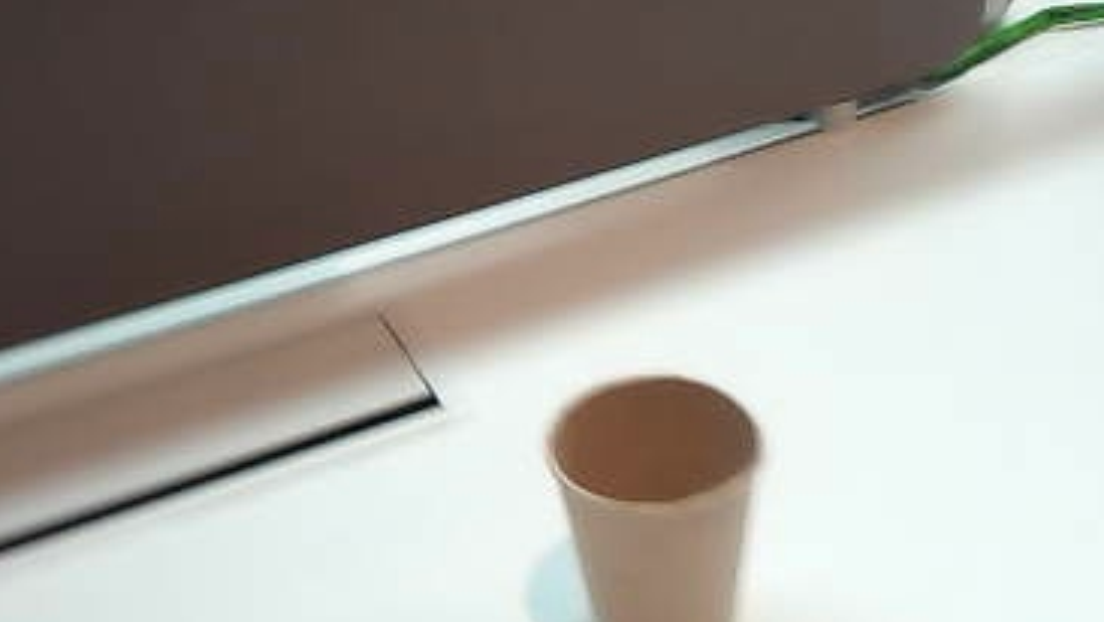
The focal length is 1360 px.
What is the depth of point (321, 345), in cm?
70.0
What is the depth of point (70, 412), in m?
0.67
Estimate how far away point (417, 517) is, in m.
0.58
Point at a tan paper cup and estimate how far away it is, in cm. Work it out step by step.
Pixel: (653, 454)
Endpoints: (571, 526), (743, 526)
Apparent size = 743 - 571 = 172 px
Actual size: about 5.8 cm
Depth = focal length * actual size / apparent size = 1360 * 5.8 / 172 = 45.9 cm
